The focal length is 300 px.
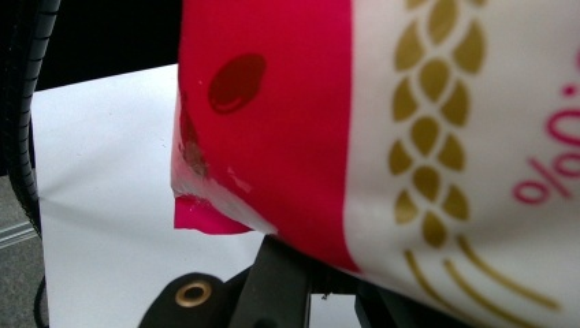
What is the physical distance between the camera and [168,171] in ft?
0.776

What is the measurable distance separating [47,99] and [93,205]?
0.618 feet

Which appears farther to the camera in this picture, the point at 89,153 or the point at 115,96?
the point at 115,96

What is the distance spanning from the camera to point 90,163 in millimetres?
242

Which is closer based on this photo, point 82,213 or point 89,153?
point 82,213

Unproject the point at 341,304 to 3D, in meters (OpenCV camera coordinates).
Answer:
(0.028, 0.076, 0.161)

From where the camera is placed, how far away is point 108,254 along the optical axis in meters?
0.180

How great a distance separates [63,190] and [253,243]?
15.1cm

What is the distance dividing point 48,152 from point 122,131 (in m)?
0.059

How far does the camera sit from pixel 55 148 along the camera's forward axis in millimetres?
255

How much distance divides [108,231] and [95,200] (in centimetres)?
3.4

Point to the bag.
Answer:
(411,137)

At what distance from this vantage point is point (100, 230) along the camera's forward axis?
194mm

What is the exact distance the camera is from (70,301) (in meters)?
0.159

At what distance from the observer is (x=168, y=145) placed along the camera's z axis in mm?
262

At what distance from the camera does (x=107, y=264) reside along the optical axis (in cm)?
17.6

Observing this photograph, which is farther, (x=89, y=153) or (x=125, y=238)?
(x=89, y=153)

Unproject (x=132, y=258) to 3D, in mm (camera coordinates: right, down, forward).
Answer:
(-95, 58, 179)
